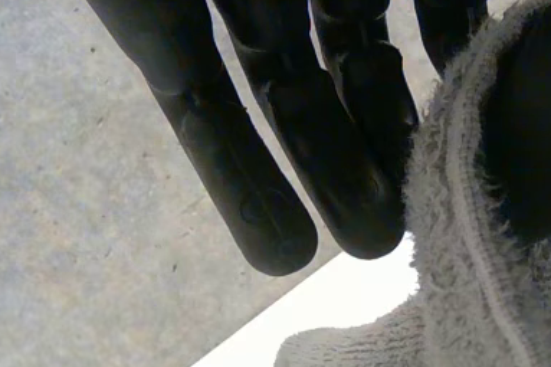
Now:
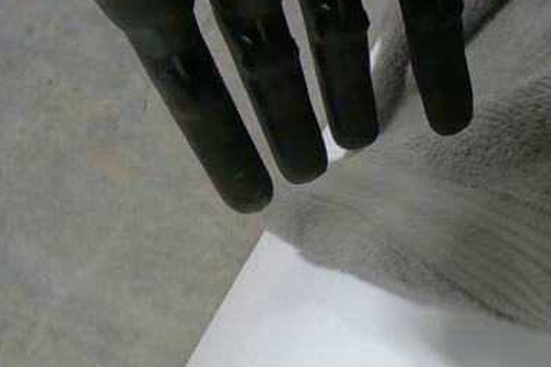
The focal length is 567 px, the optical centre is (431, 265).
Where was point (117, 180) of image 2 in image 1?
[52, 304]
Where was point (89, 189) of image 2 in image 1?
[23, 304]
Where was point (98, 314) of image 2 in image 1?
out of view
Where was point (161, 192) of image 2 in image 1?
[87, 325]
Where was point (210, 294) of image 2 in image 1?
out of view
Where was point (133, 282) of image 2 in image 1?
out of view
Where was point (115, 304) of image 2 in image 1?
out of view
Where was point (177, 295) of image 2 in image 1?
out of view
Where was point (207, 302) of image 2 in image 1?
out of view
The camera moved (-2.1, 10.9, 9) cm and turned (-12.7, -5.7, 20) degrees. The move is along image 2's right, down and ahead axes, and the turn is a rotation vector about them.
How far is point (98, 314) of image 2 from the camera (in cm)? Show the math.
Same point in image 1: out of view, so can't triangulate
Depth ≈ 53.8 cm
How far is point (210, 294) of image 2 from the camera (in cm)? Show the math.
Same point in image 1: out of view, so can't triangulate
Depth ≈ 57.6 cm
